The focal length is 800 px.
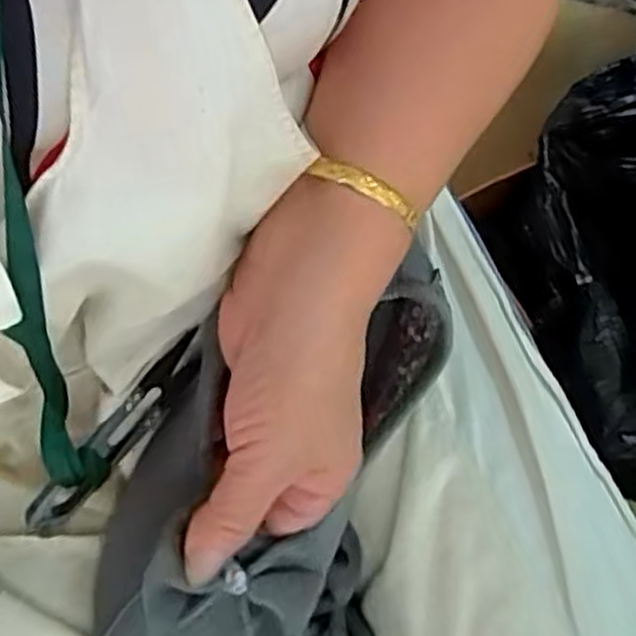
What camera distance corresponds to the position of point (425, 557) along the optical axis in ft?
1.300

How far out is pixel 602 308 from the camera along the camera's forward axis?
63.8 centimetres

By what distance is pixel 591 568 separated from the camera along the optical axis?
1.255ft

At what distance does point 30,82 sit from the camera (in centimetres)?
21.1

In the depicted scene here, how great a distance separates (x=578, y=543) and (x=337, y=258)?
18.2cm

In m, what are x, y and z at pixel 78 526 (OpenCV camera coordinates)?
(-0.106, 0.087, 0.382)

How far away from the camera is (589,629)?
0.373 m

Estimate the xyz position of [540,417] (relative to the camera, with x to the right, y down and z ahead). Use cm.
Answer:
(10.9, 4.4, 40.4)

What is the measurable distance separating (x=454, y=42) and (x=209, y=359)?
17.3 cm

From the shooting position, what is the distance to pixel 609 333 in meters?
0.638

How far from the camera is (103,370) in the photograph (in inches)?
13.48

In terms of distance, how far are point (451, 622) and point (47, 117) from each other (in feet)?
0.947

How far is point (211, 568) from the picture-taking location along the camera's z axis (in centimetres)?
33.7

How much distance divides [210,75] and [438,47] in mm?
134

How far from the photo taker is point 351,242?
0.311m

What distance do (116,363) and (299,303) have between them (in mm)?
89

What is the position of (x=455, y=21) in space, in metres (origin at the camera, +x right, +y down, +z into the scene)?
(0.057, -0.123, 0.312)
